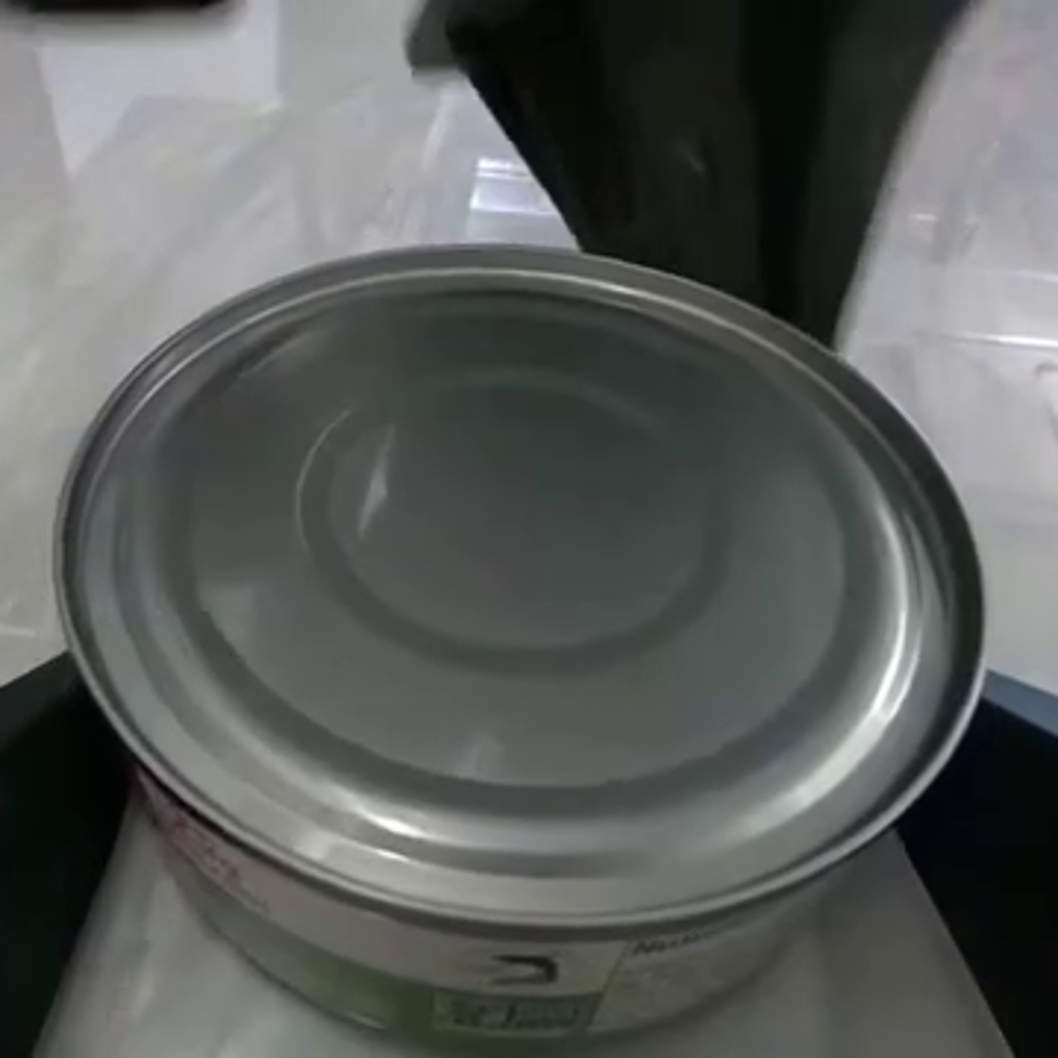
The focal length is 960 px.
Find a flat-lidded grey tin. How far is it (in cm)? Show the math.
Pixel: (524, 586)
Edges: (364, 259), (713, 995)
Size in pixels = sqrt((713 - 364)**2 + (995 - 259)**2) = 815 px
True size ~ 8.1 cm
Distance from the camera = focal length * true size / size in pixels = 960 * 8.1 / 815 = 9.5 cm
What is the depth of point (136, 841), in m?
0.103
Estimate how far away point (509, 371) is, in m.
0.103
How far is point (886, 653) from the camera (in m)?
0.081
